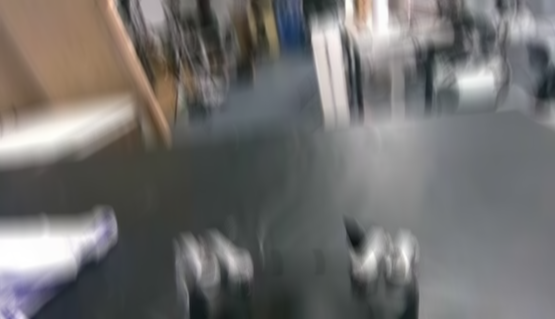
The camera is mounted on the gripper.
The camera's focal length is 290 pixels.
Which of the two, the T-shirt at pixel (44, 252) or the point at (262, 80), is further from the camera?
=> The point at (262, 80)
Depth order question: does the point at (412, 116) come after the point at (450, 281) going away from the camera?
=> Yes
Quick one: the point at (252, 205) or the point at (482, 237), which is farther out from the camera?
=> The point at (252, 205)
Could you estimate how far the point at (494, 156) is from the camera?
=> Around 0.376 m
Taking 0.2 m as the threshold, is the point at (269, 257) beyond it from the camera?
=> Yes
